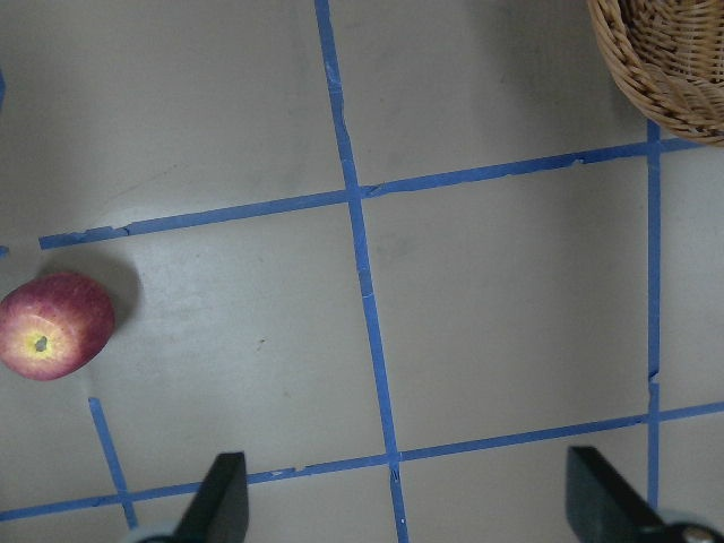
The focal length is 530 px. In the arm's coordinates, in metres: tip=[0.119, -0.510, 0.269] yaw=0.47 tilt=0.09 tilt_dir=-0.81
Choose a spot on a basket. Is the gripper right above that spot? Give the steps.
Basket: pixel (662, 45)
Going straight down, the gripper lands at: (370, 277)
Error right in the image ~ 0.212 m
Error up in the image ~ 0.168 m
Image right, in the arm's axes = (cos(yaw), sin(yaw)) = (cos(0.47), sin(0.47)) = (0.892, 0.453)
Image up, in the arm's axes = (-sin(yaw), cos(yaw)) = (-0.453, 0.892)
Move = error right * image right + error up * image up = 0.212 * (0.892, 0.453) + 0.168 * (-0.453, 0.892) = (0.113, 0.246) m
Target = tip + move = (0.119, -0.510) + (0.113, 0.246) = (0.232, -0.264) m
Distance to move = sqrt(0.113**2 + 0.246**2) = 0.271 m
Lined up (within 0.02 m)? 0.271 >= 0.02, so no
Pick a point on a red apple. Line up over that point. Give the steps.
Red apple: pixel (57, 319)
Going straight down, the gripper lands at: (370, 277)
Error right in the image ~ -0.220 m
Error up in the image ~ -0.012 m
Image right, in the arm's axes = (cos(yaw), sin(yaw)) = (cos(0.47), sin(0.47)) = (0.892, 0.453)
Image up, in the arm's axes = (-sin(yaw), cos(yaw)) = (-0.453, 0.892)
Move = error right * image right + error up * image up = -0.220 * (0.892, 0.453) + (-0.012) * (-0.453, 0.892) = (-0.191, -0.110) m
Target = tip + move = (0.119, -0.510) + (-0.191, -0.110) = (-0.072, -0.620) m
Distance to move = sqrt((-0.191)**2 + (-0.110)**2) = 0.220 m
Lined up before moving (within 0.02 m)? 0.220 >= 0.02, so no
